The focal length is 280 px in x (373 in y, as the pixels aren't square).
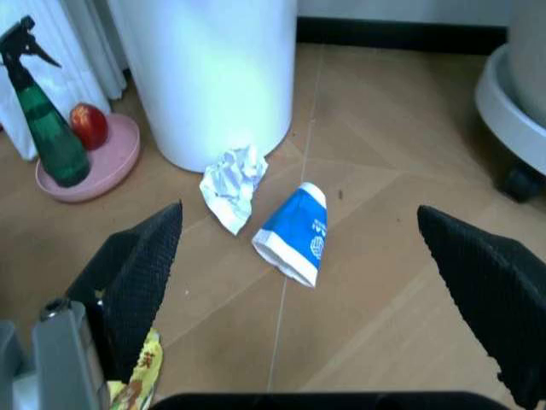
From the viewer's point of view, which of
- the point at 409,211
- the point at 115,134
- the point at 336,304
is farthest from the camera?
the point at 115,134

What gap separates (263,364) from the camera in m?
0.386

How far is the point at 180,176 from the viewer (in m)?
0.593

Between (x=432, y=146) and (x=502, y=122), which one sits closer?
(x=502, y=122)

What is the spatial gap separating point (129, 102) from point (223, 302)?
21.58 inches

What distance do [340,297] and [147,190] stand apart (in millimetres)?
418

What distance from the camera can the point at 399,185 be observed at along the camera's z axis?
21.59 inches

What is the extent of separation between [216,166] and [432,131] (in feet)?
1.633

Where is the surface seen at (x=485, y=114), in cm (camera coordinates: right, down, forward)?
(42.0, -13.5, 53.2)

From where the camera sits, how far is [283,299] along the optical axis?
43.5 cm

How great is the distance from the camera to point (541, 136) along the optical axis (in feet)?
1.480

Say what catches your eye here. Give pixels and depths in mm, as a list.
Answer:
- paper (294, 233): 445 mm

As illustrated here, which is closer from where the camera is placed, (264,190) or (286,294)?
(286,294)

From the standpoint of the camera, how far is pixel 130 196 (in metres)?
0.569

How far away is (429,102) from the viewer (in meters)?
0.691

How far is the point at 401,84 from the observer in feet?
2.427

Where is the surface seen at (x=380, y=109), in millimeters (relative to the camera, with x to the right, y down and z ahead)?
(274, -182, 686)

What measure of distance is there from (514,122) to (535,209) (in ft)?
0.433
